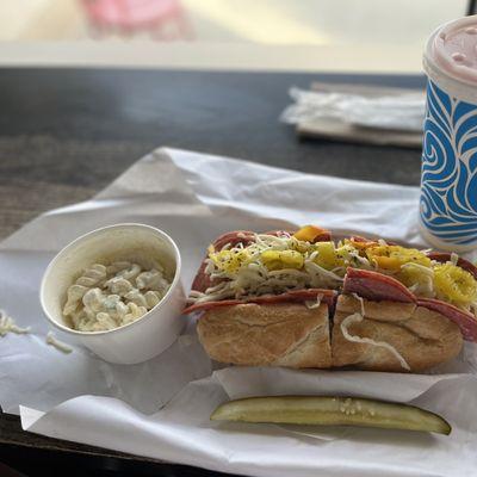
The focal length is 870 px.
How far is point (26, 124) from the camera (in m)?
0.756
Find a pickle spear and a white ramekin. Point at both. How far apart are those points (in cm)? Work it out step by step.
Pickle spear: at (329, 413), depth ≈ 53.6 cm
White ramekin: at (111, 251), depth ≈ 59.3 cm
Difference in the image plane ≈ 17.8 cm
Depth difference = 59.3 - 53.6 = 5.7 cm
Total distance = √(difference in the image plane² + depth difference²) = √(17.8² + 5.7²) = 18.7 cm
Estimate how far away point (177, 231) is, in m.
0.648
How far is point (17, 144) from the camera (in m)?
0.736
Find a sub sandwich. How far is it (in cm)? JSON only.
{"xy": [338, 302], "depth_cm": 54.0}
